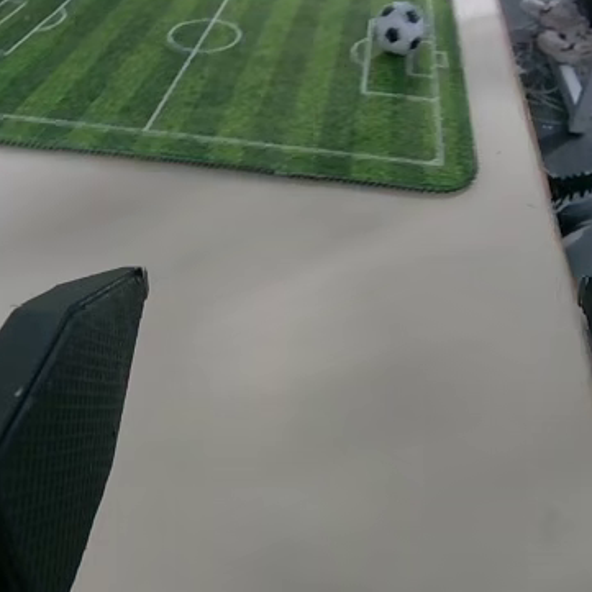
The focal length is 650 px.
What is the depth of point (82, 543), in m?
0.08
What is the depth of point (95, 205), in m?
0.20
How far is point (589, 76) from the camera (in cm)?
137.3
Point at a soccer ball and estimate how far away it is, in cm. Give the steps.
Pixel: (400, 22)
Opposite edges: (399, 2), (399, 54)
Size in pixels = 54 - 2 = 52 px
True size ≈ 2.1 cm
Depth = focal length * true size / size in pixels = 650 * 2.1 / 52 = 26.2 cm
